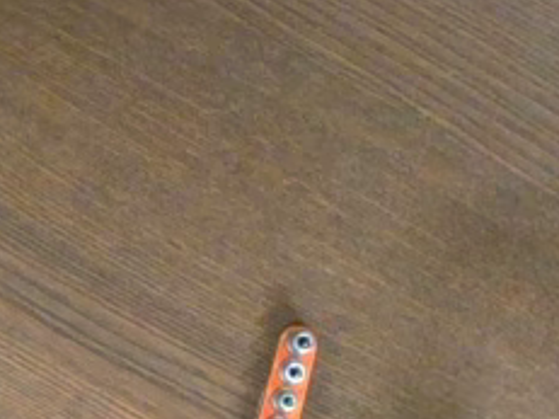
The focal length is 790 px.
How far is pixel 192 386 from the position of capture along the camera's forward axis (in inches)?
13.33

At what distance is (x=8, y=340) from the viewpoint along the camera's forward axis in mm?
329

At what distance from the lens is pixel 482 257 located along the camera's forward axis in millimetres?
369

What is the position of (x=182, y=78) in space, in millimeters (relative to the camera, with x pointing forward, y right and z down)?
(363, -45, -59)

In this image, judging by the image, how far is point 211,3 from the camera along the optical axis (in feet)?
1.218

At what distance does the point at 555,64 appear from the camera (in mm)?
392

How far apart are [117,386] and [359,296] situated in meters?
0.115

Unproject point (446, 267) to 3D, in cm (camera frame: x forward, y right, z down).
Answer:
(36.6, 7.4, 2.7)

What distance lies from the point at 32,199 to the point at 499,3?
0.775ft

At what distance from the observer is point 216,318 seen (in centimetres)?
34.6

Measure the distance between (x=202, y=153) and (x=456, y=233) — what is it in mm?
121

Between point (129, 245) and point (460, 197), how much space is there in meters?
0.153

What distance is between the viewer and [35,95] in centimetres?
35.1

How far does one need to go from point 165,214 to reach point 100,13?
0.321 feet

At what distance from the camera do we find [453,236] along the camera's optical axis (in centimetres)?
36.9

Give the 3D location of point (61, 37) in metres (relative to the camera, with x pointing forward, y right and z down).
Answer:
(0.357, -0.100, -0.078)

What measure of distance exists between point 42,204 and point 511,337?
219mm

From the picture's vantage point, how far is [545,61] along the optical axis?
391 millimetres
